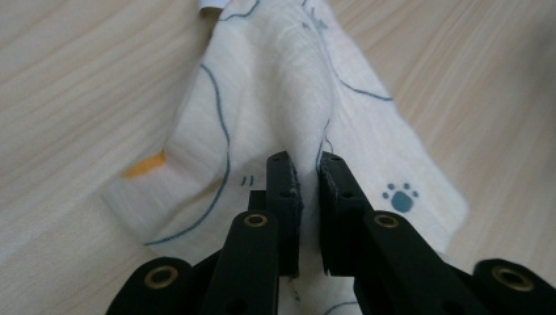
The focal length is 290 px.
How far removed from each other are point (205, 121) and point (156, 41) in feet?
0.214

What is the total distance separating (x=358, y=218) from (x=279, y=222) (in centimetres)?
2.1

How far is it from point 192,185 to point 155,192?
12 mm

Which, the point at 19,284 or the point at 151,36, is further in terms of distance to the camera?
the point at 151,36

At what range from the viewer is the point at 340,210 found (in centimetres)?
7.7

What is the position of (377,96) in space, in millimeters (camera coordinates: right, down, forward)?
(58, -36, 166)

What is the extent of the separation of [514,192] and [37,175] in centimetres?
24.6

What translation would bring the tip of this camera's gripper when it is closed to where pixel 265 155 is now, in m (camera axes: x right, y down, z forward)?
(-0.015, -0.008, 0.002)

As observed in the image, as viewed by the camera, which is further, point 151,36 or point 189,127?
point 151,36

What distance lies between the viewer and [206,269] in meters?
0.064

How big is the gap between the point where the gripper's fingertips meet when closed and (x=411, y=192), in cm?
6.4

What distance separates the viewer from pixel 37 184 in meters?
0.113

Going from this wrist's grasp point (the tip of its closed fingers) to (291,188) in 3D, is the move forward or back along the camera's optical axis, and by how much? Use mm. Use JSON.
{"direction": "back", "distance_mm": 30}

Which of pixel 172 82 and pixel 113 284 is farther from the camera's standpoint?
pixel 172 82

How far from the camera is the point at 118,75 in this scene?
134 millimetres

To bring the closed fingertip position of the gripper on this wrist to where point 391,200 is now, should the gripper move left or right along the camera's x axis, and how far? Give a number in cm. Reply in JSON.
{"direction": "right", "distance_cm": 4.4}

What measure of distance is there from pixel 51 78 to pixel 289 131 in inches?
4.33

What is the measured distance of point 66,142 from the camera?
0.120 meters

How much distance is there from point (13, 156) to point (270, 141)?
0.339 feet

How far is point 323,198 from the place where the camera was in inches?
3.50

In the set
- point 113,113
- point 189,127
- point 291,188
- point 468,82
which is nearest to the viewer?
point 291,188

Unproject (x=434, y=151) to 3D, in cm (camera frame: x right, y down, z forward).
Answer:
(9.1, -0.4, 16.5)

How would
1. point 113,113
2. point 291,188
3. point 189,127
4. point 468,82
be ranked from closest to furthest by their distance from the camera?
point 291,188
point 189,127
point 113,113
point 468,82

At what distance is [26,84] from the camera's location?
12.3 centimetres

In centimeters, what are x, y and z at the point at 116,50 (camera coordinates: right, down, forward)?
(-7.9, -5.2, 13.7)

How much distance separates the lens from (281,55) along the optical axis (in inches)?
4.58

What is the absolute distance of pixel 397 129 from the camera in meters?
0.162
